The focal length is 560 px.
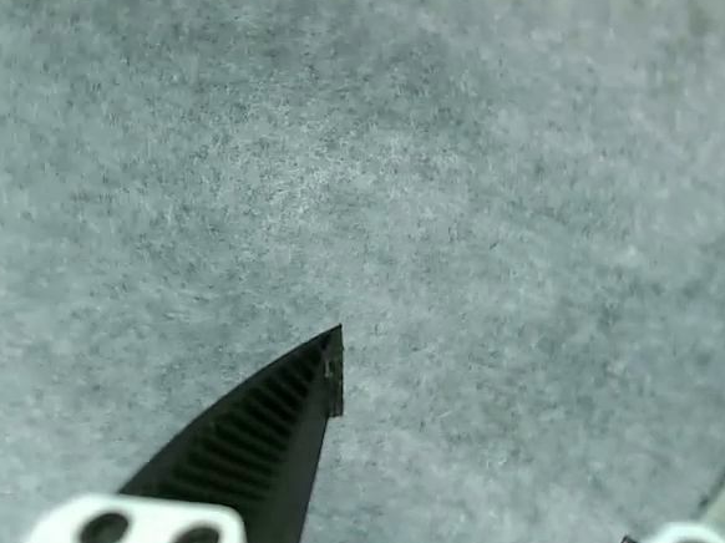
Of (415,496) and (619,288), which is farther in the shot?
(415,496)

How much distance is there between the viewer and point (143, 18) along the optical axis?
0.217m

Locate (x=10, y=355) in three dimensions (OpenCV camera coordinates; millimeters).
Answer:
(-150, 36, 242)

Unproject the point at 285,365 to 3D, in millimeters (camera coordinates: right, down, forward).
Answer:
(-16, 20, 119)

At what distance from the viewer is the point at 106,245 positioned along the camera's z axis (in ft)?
0.756

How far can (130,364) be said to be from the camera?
0.235 metres

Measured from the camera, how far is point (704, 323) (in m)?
0.202

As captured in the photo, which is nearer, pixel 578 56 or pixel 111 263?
pixel 578 56

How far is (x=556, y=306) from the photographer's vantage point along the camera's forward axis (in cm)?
20.8

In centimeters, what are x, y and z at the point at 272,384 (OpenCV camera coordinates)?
(-1.8, 2.3, 11.3)

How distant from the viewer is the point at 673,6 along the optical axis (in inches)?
7.53

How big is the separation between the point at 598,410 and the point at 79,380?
20.9 centimetres

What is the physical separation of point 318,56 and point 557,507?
0.635ft

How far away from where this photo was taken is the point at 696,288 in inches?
7.90

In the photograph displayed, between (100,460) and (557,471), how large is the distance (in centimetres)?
18.7

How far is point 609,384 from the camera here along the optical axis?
0.209 metres

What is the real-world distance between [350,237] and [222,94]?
74mm

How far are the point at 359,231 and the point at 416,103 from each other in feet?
0.169

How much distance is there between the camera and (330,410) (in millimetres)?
125

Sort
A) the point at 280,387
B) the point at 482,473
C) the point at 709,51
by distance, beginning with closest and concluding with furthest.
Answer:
the point at 280,387
the point at 709,51
the point at 482,473

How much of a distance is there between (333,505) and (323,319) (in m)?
0.076

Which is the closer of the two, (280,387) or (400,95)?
(280,387)

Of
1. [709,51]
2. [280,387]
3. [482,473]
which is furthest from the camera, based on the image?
[482,473]
